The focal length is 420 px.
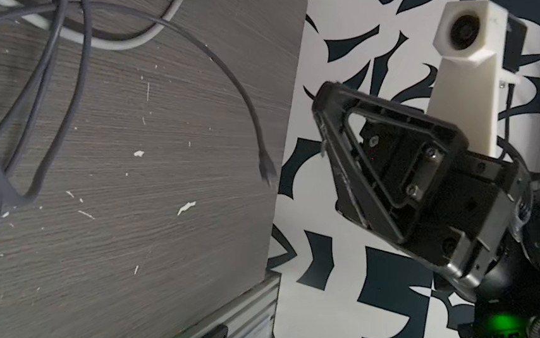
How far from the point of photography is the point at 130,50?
1.292 ft

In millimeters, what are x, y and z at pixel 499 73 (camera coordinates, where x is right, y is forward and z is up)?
(126, 220, 49)

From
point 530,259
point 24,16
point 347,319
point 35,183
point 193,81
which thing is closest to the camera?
point 530,259

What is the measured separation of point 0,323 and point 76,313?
71 millimetres

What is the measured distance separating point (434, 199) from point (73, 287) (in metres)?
0.32

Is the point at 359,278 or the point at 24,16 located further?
the point at 359,278

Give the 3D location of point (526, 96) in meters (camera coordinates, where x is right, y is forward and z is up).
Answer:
(0.440, 0.682, 0.116)

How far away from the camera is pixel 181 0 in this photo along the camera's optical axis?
437 mm

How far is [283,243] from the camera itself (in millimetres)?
875

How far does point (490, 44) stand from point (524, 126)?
1.842 feet

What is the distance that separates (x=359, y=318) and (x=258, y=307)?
0.20 meters

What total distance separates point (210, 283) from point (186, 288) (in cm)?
6.4

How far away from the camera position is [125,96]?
1.308 feet

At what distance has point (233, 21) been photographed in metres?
0.55

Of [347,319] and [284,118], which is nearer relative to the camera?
[284,118]

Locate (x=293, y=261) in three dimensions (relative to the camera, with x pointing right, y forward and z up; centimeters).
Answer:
(5.1, 86.8, -17.3)

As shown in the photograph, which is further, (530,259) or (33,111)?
(33,111)

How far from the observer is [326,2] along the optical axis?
2.705 ft

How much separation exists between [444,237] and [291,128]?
66.8 centimetres

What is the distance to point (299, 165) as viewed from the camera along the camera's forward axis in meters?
0.86

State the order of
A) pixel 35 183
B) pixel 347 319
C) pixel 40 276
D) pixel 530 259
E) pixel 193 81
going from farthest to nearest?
pixel 347 319 → pixel 193 81 → pixel 40 276 → pixel 35 183 → pixel 530 259

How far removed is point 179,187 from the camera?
50.3 cm

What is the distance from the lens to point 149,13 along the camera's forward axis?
407 mm
